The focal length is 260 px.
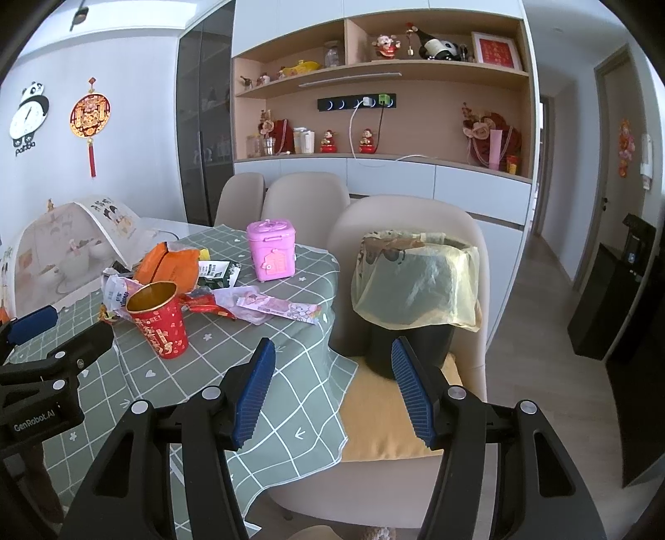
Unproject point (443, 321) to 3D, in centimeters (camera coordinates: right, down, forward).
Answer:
(17.6, 6.8, 38.1)

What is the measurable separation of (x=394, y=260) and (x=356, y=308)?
124 millimetres

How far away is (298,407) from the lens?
262 mm

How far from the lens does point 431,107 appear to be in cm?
103.2

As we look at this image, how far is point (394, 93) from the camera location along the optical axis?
108.4 cm

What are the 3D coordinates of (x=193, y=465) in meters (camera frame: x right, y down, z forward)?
(-0.035, 0.047, 0.045)

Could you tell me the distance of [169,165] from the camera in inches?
71.00

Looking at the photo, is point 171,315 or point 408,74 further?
point 408,74

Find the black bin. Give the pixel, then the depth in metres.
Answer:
(410,316), 0.399 metres

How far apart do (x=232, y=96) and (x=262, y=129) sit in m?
0.331

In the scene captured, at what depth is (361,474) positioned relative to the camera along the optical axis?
392 mm

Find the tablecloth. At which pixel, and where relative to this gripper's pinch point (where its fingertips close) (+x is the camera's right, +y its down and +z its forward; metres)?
(291,374), offset (-0.048, 0.072, 0.147)

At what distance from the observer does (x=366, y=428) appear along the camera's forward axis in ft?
1.385

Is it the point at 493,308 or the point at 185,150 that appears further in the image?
the point at 185,150

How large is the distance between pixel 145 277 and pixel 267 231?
0.744 ft

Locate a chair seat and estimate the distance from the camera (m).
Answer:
[387, 420], 0.432 m

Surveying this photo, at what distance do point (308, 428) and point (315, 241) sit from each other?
0.945m

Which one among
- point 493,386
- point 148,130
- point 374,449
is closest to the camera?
point 374,449

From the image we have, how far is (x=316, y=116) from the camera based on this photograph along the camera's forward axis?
53.66 inches

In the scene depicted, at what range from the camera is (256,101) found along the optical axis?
1.421 m
